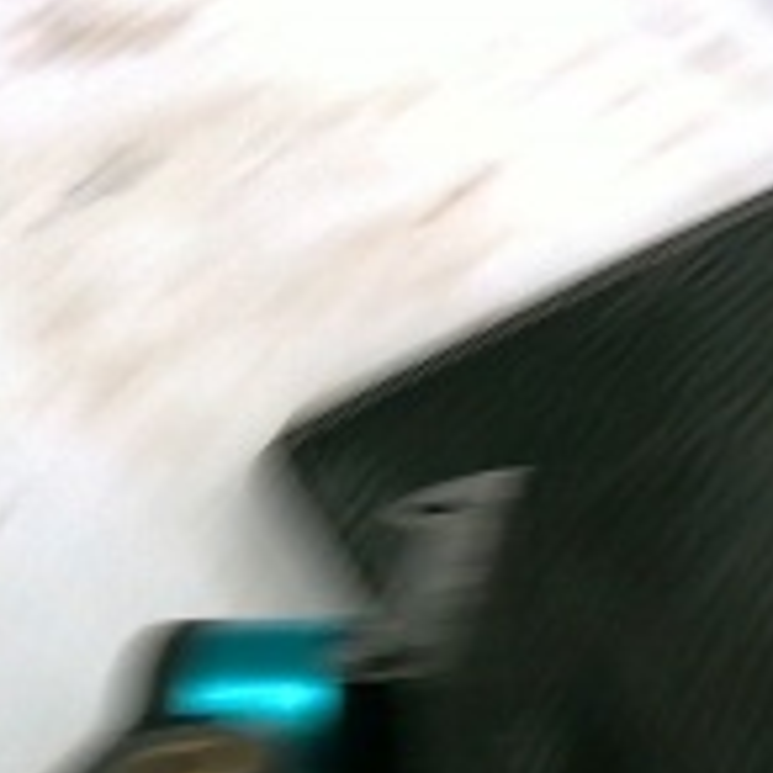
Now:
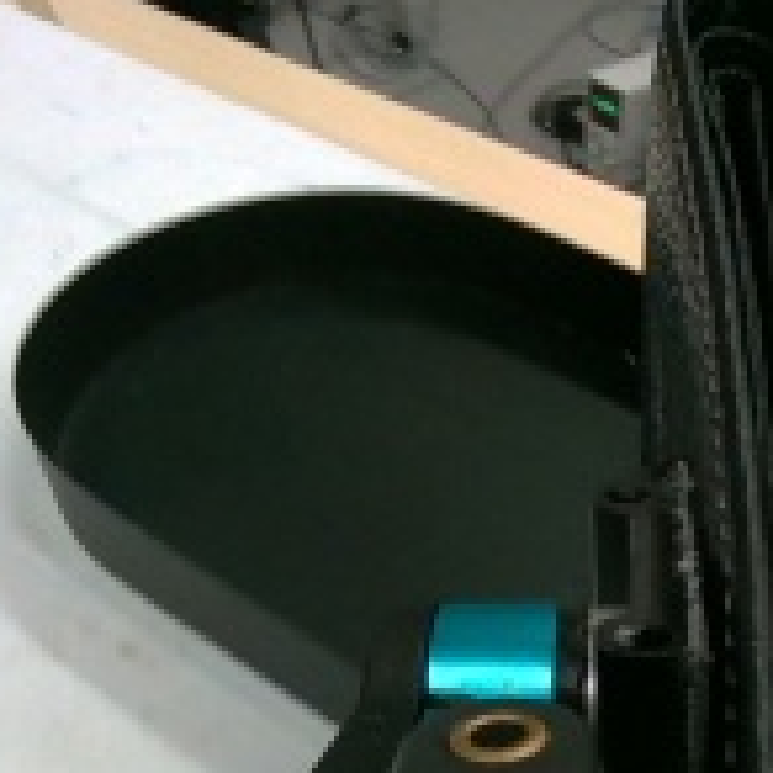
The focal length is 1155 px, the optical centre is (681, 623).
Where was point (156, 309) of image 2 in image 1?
out of view
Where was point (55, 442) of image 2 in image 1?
out of view
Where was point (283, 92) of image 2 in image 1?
out of view
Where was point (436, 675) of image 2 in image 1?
on the gripper
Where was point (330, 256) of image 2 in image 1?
out of view
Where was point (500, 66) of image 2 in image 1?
out of view
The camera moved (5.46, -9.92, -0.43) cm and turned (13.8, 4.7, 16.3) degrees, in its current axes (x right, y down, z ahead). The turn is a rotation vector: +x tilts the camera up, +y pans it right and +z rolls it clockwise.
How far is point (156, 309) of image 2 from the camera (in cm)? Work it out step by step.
Match in image 1: out of view, so can't triangulate
Depth ≈ 33.2 cm
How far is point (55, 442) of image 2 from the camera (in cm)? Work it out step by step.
Match in image 1: out of view, so can't triangulate
Depth ≈ 29.6 cm
